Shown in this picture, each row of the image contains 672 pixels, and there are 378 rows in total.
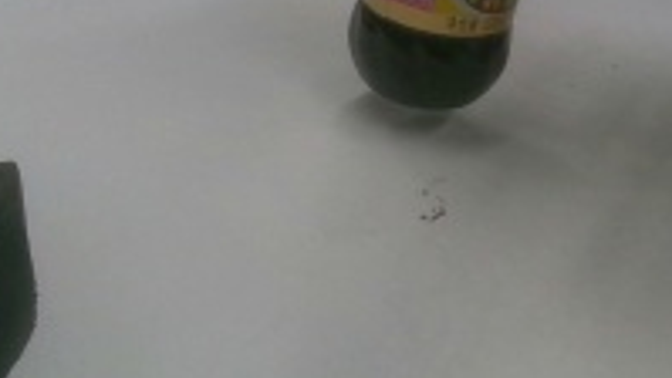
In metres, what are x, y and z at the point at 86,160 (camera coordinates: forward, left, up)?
(0.264, 0.092, 0.011)

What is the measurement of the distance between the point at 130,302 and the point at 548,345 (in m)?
0.123

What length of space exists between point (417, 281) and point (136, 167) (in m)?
0.109

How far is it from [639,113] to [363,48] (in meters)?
0.160

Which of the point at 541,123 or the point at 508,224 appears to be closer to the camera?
the point at 508,224

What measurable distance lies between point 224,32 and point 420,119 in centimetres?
11.8

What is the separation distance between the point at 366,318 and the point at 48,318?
90 millimetres

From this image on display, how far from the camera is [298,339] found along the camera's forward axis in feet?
0.686

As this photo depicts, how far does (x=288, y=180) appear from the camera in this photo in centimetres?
27.3

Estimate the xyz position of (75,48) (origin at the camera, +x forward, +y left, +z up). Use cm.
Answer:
(33.3, 12.2, 6.6)

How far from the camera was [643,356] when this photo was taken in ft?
0.741

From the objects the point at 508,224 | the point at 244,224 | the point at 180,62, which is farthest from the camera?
the point at 180,62

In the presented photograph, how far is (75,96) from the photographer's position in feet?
0.982

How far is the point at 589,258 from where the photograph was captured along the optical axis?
0.263 m

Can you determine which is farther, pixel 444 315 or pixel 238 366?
pixel 444 315

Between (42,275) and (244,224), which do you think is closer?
(42,275)

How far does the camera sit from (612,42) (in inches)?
17.49

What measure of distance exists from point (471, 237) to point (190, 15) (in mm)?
207

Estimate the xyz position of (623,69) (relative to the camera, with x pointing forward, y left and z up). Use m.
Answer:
(0.409, -0.157, 0.066)

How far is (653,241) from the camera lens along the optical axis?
277 mm

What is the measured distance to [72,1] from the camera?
0.377 m

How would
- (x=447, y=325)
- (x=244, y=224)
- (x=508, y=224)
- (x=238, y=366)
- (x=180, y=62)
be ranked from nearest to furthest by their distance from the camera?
(x=238, y=366) < (x=447, y=325) < (x=244, y=224) < (x=508, y=224) < (x=180, y=62)

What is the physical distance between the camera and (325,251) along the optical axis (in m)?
0.242
